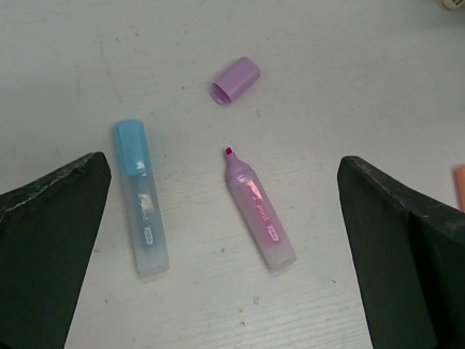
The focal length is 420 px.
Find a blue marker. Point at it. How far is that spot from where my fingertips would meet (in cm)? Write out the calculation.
Where the fingertips would meet: pixel (221, 164), depth ≈ 14.9 cm
Blue marker: pixel (145, 224), depth ≈ 31.4 cm
Ahead = object depth - fingertip depth = 31.4 - 14.9 = 16.5 cm
Right of the fingertips ≈ -6.3 cm
Down from the fingertips ≈ 6.4 cm
Distance = √(ahead² + right² + down²) = √(16.5² + (-6.3)² + 6.4²) = 18.8 cm
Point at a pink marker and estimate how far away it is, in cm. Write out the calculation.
Location: (243, 183)
Opposite edges: (225, 149), (285, 266)
Span in pixels = √((285 - 225)² + (266 - 149)²) = 131 px
Actual span ≈ 10.3 cm
Distance from the camera = focal length · actual span / span in pixels = 420 · 10.3 / 131 = 33.0 cm
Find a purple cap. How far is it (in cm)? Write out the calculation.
Location: (243, 72)
Opposite edges: (214, 100), (252, 62)
Span in pixels = √((252 - 214)² + (100 - 62)²) = 54 px
Actual span ≈ 4.6 cm
Distance from the camera = focal length · actual span / span in pixels = 420 · 4.6 / 54 = 35.8 cm
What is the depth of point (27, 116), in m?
0.328
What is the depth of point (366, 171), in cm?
12.4
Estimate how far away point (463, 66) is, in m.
0.435
